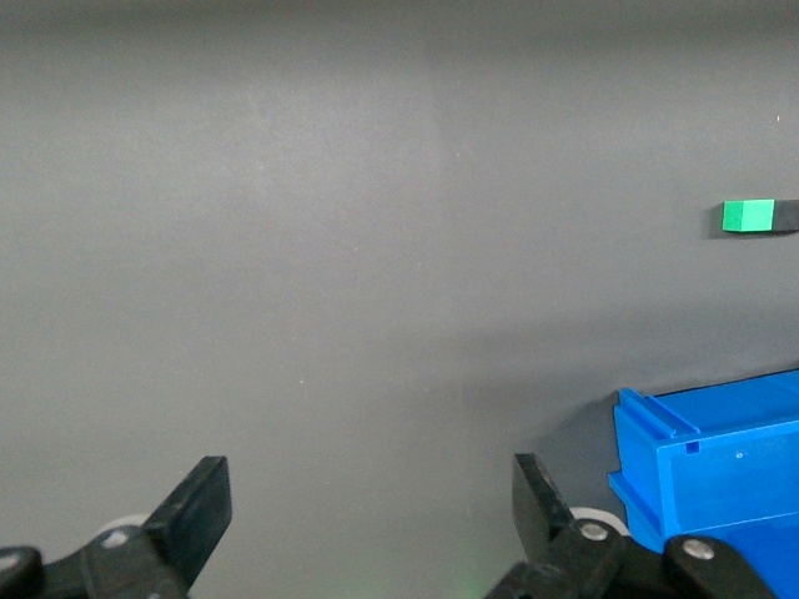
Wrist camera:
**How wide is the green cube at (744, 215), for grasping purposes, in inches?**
1.4

